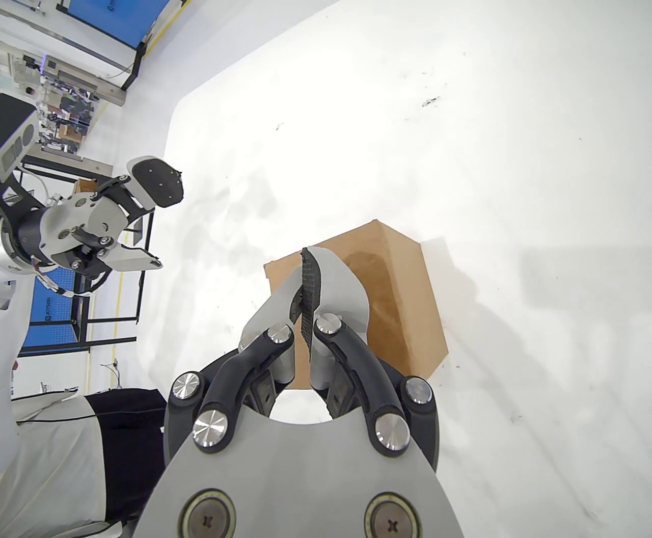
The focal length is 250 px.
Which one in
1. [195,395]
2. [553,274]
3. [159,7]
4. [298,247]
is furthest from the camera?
[159,7]

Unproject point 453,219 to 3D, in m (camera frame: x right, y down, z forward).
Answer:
(0.101, -0.030, 0.165)

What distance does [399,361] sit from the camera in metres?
0.117

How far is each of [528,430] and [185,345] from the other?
427 mm

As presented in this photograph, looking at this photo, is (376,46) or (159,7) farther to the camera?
(159,7)

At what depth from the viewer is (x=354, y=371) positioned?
0.217 ft

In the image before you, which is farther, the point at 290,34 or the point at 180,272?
the point at 180,272

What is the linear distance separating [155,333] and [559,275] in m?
0.582

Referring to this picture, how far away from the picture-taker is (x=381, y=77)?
0.209 metres

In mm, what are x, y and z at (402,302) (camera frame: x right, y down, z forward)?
(47, 21, 123)

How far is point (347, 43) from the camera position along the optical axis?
0.236 meters

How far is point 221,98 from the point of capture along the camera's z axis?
0.385 m

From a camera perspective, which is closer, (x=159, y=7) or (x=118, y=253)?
(x=118, y=253)

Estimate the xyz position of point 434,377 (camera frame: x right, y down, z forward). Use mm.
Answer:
(87, 81, 164)

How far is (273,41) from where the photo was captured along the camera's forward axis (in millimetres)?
314

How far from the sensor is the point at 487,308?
0.148 m

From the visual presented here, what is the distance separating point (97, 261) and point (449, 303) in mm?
282

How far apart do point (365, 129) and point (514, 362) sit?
0.212 m

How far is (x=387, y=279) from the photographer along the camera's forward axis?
12.7 centimetres

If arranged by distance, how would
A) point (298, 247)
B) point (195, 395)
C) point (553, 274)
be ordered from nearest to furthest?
1. point (195, 395)
2. point (553, 274)
3. point (298, 247)

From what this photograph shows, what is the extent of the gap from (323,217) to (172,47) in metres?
3.374

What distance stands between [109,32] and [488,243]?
4529 mm

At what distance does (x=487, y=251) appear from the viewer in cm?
15.0
